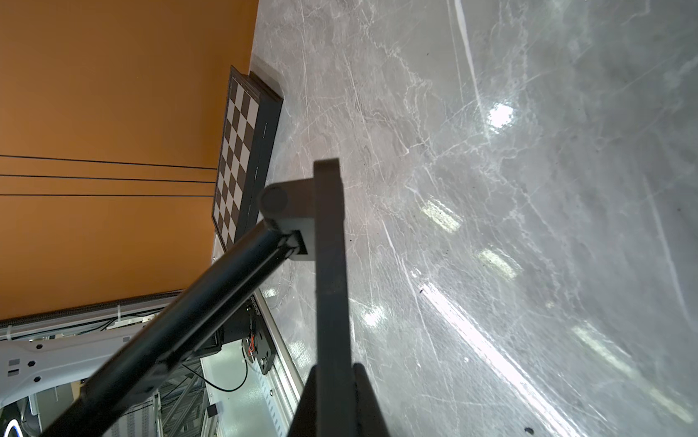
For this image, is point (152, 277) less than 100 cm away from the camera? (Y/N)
Y
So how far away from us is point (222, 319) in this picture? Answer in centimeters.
approx. 11.8 cm
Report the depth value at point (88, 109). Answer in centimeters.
approx. 48.9 cm
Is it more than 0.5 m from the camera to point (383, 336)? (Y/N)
N
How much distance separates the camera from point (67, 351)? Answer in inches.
approx. 13.7 in
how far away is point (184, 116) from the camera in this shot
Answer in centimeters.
approx. 57.3 cm
